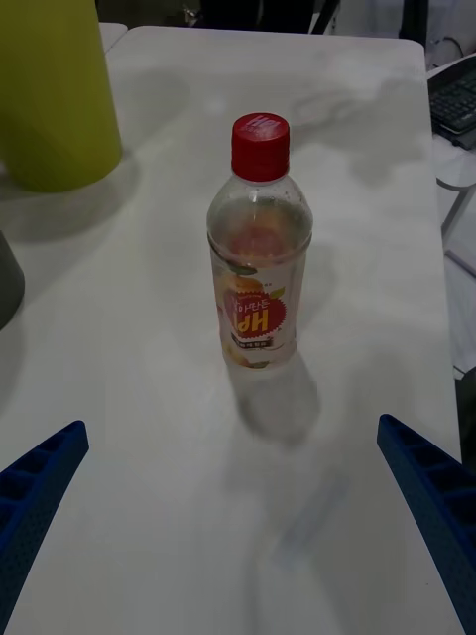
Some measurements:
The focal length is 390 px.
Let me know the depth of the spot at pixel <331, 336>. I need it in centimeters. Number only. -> 36.7
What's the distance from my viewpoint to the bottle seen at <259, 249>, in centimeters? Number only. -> 22.9
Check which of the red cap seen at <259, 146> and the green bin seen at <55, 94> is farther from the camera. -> green bin
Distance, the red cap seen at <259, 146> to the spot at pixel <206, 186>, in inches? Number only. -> 12.9
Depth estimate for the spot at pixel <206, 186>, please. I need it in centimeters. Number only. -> 50.4
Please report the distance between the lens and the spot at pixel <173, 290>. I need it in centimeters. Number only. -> 40.6
